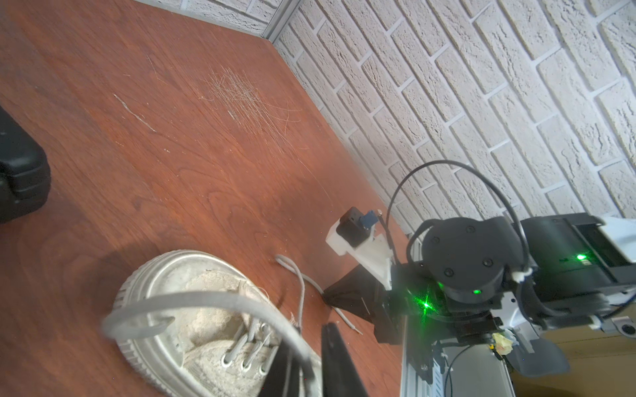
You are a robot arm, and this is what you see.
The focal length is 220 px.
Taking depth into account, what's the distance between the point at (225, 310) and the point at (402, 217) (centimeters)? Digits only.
64.2
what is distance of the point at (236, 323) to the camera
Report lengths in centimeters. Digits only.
18.3
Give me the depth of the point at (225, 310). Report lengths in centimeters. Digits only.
18.3
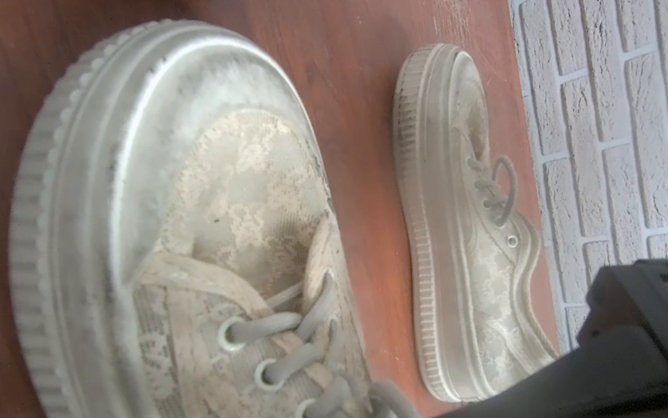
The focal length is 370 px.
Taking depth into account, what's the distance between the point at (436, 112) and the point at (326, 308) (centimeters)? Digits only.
17.3
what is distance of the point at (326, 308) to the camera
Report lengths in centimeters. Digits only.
12.5
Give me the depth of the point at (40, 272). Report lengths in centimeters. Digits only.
9.9
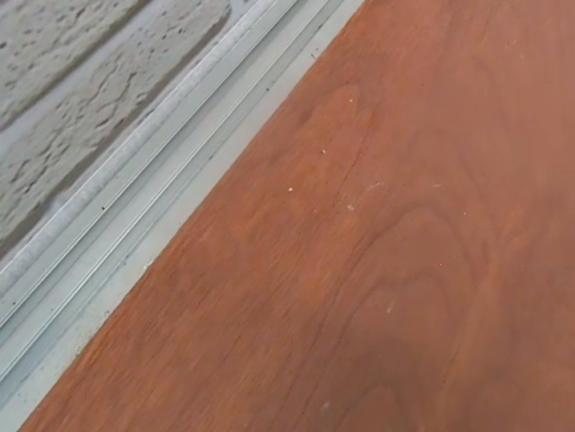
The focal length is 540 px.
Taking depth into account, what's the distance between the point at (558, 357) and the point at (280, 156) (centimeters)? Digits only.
16.2
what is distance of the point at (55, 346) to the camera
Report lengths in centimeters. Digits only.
29.1
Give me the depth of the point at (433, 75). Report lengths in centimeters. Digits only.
29.5
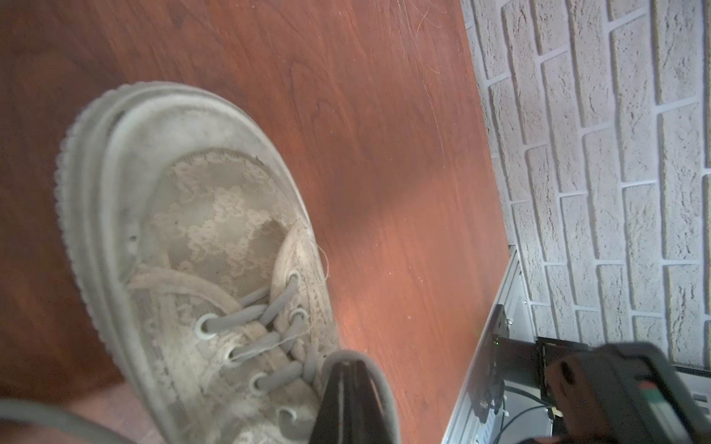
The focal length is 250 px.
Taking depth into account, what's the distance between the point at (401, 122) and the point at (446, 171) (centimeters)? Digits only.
11.9
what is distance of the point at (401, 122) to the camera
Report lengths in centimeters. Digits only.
29.2
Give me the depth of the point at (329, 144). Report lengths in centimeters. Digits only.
20.8
